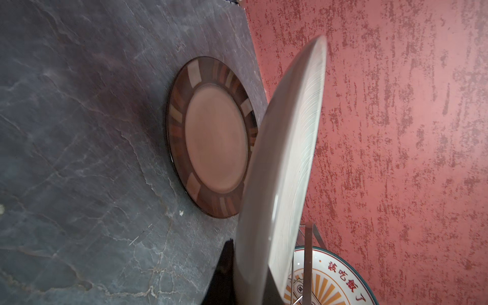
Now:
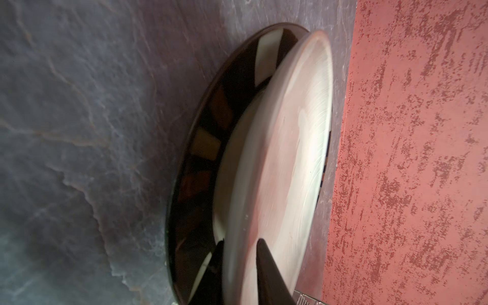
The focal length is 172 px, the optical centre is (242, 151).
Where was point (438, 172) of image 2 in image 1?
[333, 120]
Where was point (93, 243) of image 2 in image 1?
[136, 164]
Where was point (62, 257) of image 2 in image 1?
[126, 168]
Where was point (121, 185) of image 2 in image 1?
[142, 139]
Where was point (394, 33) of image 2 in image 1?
[278, 45]
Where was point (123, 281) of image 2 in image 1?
[152, 188]
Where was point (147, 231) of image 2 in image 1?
[157, 164]
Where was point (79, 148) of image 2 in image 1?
[124, 122]
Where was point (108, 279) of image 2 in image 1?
[145, 185]
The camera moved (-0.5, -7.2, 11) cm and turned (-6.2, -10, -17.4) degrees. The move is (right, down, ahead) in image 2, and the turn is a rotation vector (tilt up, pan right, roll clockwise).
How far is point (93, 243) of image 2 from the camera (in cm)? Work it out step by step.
Match in image 1: (136, 164)
Lens distortion: small, but non-square pixels can throw off triangulation
Depth ≈ 7.6 cm
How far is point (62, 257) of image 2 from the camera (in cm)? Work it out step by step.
Match in image 1: (126, 168)
Lens distortion: small, but non-square pixels can throw off triangulation
Depth ≈ 6.9 cm
